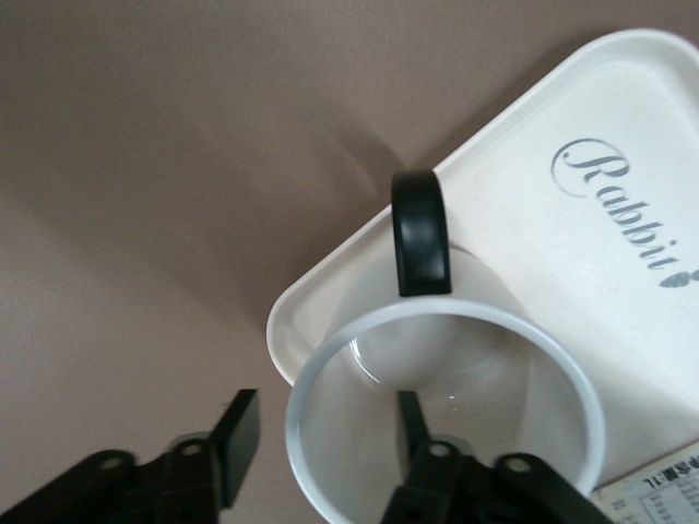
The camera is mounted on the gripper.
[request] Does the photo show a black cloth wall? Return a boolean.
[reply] False
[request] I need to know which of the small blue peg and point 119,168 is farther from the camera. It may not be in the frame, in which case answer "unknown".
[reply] unknown
